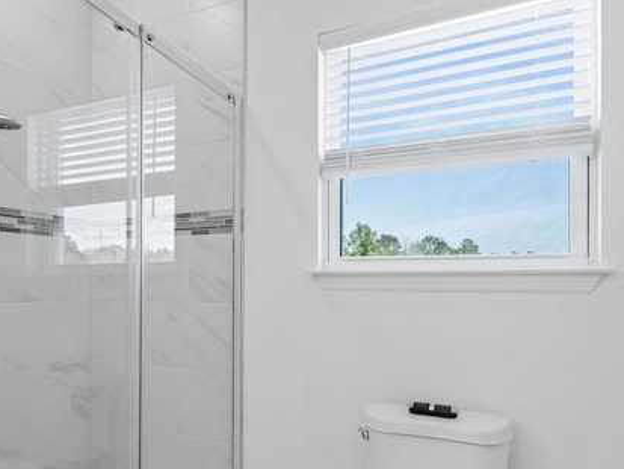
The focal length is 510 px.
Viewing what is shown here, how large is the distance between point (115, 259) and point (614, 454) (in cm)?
146

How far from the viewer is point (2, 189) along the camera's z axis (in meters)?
1.04

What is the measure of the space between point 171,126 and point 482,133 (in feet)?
3.16

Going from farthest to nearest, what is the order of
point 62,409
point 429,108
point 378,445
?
point 429,108 → point 378,445 → point 62,409

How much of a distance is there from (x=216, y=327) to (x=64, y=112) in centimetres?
87

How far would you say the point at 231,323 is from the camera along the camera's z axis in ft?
5.95

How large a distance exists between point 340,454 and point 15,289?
1.16 meters

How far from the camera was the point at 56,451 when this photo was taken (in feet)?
3.70

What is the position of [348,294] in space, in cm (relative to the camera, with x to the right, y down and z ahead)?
(12, 21, 172)

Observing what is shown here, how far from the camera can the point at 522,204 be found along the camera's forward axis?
1653 millimetres

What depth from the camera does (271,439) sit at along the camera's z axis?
1788 millimetres

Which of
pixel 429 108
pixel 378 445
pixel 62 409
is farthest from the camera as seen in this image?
pixel 429 108

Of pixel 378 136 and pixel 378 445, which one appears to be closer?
pixel 378 445

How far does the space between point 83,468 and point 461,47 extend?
5.47 ft

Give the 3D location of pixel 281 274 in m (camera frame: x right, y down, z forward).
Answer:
(-0.11, 0.15, 1.82)

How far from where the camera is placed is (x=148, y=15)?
6.89ft

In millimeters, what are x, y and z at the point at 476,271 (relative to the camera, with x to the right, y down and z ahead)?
(492, 116, 1563)

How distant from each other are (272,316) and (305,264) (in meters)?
0.23

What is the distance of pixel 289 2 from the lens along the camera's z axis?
6.25 ft

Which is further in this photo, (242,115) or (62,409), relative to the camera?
(242,115)

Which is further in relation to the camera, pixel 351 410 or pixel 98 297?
pixel 351 410

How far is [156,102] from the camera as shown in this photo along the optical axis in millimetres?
1466

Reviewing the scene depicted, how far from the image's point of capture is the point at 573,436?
4.78 ft
